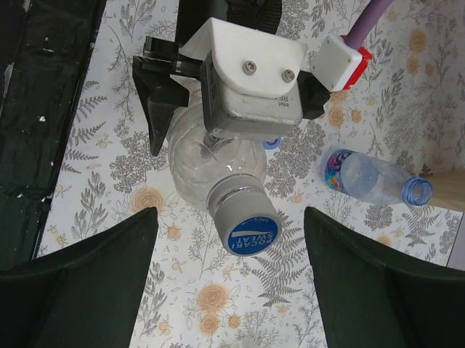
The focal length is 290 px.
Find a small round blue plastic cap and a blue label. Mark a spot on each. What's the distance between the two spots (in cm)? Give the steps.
Small round blue plastic cap: at (417, 190), depth ≈ 30.4 cm
Blue label: at (252, 235), depth ≈ 13.3 cm
Gap across the image ≈ 19.0 cm
Depth gap = 30.4 − 13.3 = 17.1 cm
Distance = √(gap across the image² + depth gap²) = √(19.0² + 17.1²) = 25.6 cm
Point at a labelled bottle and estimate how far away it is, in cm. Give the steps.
Location: (373, 180)
Opposite edges: (368, 202), (382, 160)
Apparent size = √((382 − 368)² + (202 − 160)²) = 44 px
Real size ≈ 5.5 cm
Distance from the camera = focal length × real size ÷ apparent size = 290 × 5.5 ÷ 44 = 36.2 cm
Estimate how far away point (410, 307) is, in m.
0.060
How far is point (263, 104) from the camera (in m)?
0.124
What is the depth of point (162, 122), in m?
0.208
